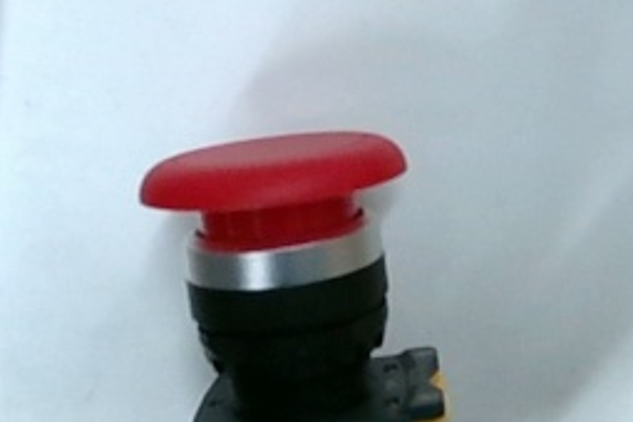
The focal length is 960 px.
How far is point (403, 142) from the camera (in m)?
0.164
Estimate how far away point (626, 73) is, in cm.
16.2
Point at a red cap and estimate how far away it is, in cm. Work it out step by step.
Location: (269, 192)
Edge pixels: (154, 207), (392, 177)
Apparent size = √((392 − 154)² + (207 − 177)²) = 240 px
Actual size ≈ 3.5 cm
Distance = focal length × actual size / apparent size = 960 × 3.5 / 240 = 14.0 cm
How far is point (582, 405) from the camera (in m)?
0.170
